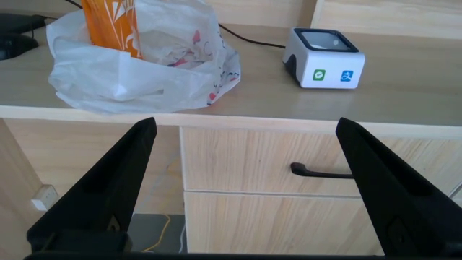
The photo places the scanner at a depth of 34.6cm.
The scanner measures 13.2cm across.
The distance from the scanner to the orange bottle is 29.5cm.
